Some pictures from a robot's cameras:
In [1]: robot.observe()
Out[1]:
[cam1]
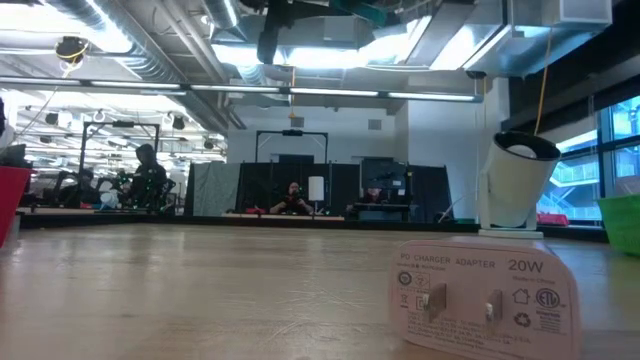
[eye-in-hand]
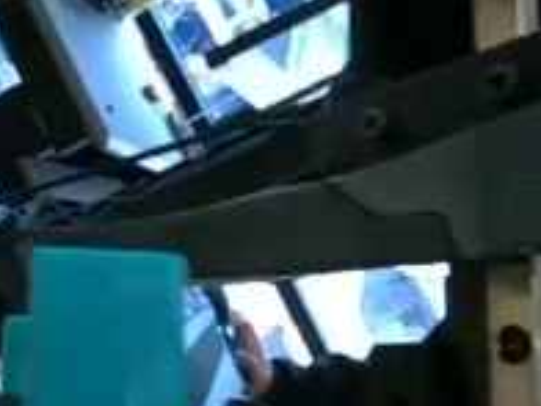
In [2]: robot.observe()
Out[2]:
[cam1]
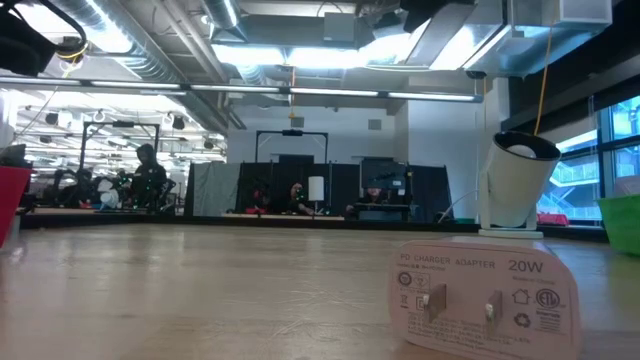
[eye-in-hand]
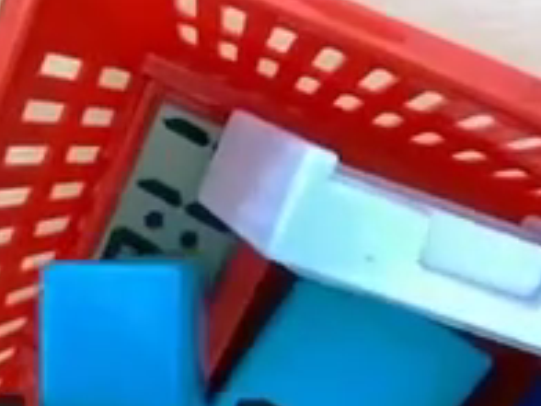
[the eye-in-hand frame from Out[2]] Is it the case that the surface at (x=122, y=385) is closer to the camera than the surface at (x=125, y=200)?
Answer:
Yep
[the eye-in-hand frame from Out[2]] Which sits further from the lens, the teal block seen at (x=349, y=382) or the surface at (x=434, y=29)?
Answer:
The surface at (x=434, y=29)
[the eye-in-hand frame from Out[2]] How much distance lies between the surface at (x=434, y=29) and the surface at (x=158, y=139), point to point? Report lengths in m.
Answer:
0.052 m
